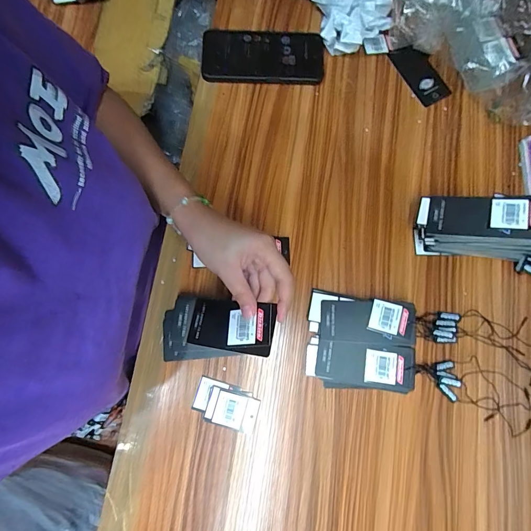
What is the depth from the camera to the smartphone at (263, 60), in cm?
46.0
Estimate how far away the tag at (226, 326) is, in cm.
32.8
